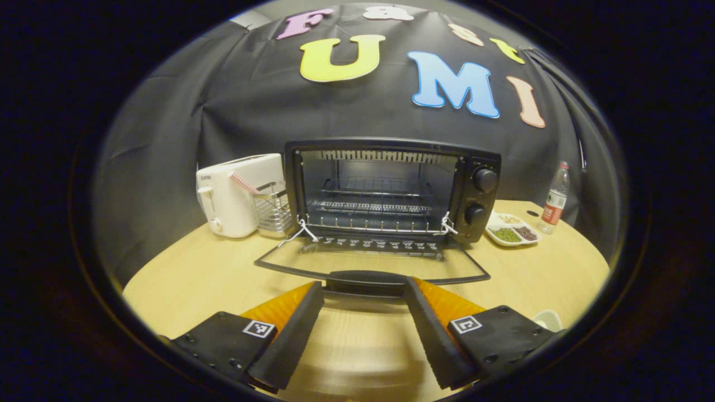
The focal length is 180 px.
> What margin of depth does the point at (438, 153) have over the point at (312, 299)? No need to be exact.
123 mm
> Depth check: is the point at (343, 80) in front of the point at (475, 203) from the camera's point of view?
no
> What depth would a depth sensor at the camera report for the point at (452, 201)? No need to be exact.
264 mm
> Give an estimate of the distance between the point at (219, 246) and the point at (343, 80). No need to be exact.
659 mm
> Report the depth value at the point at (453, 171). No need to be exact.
255 mm
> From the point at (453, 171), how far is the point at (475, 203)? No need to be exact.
70 mm
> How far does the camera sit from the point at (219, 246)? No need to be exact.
295 mm
